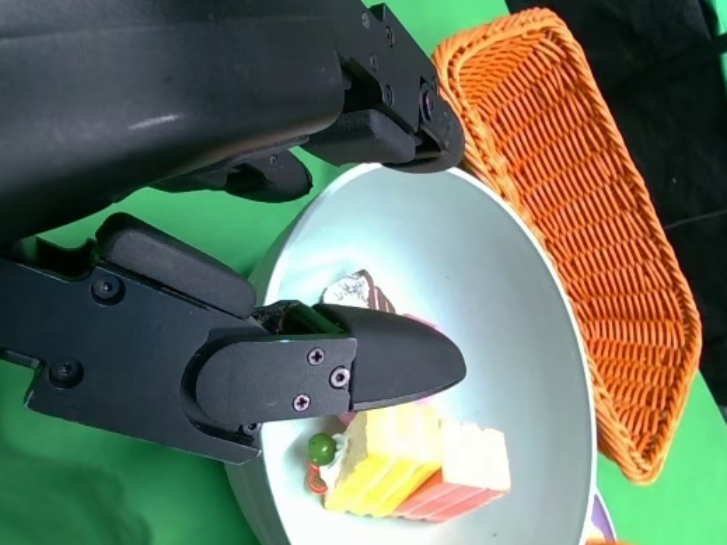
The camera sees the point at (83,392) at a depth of 8.1cm.
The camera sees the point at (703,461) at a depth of 58.3cm.
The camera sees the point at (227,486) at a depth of 24.9cm.
